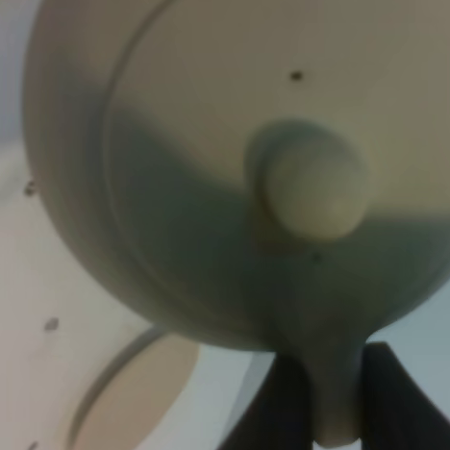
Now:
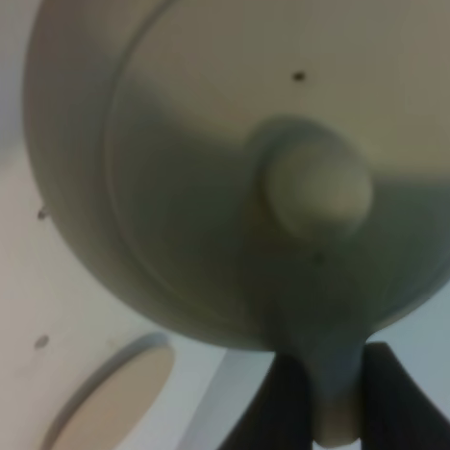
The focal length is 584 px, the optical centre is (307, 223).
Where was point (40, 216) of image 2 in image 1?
[29, 192]
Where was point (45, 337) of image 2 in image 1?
[55, 320]
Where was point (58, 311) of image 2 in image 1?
[64, 293]
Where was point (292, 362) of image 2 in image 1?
on the gripper
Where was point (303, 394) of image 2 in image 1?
on the gripper
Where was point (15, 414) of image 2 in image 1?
[35, 399]
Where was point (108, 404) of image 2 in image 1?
[132, 388]
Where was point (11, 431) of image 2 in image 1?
[32, 416]
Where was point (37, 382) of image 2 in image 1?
[54, 366]
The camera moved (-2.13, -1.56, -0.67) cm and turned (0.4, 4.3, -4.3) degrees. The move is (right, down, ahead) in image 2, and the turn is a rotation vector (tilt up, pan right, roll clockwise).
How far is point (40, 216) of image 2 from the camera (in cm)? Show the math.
In image 1: (29, 192)
Lens distortion: small
Without the rotation = (29, 192) rotated by (-0.4, -4.3, 4.3) degrees = (-24, 172)
Parallax in x = -24 − 40 = -64 px
Pixels from centre = -24 − 307 = -331 px
Depth = (focal length × move right − pixels from centre × move ahead) ÷ parallax = (584 × (-2.13) − (-331) × (-0.67)) ÷ (-64) = (-1243.92 − 221.77) ÷ (-64) = -1465.69 ÷ (-64) = 22.9 cm
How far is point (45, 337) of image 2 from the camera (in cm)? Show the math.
In image 1: (55, 320)
Lens distortion: small
Without the rotation = (55, 320) rotated by (-0.4, -4.3, 4.3) degrees = (-6, 306)
Parallax in x = -6 − 45 = -51 px
Pixels from centre = -6 − 307 = -313 px
Depth = (focal length × move right − pixels from centre × move ahead) ÷ parallax = (584 × (-2.13) − (-313) × (-0.67)) ÷ (-51) = (-1243.92 − 209.71) ÷ (-51) = -1453.63 ÷ (-51) = 28.5 cm
